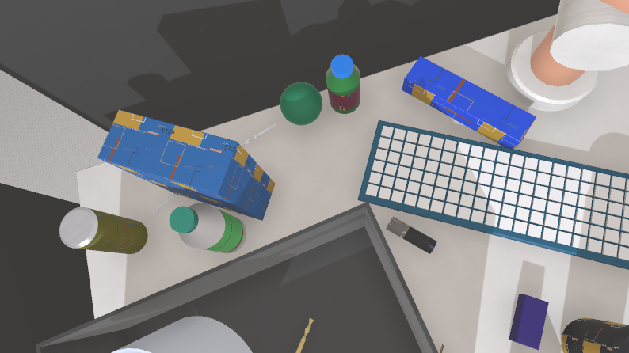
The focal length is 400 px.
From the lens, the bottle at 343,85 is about 564 millimetres away.
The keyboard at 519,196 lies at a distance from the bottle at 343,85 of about 294 millimetres.
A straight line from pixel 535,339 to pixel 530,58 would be 394 millimetres long.
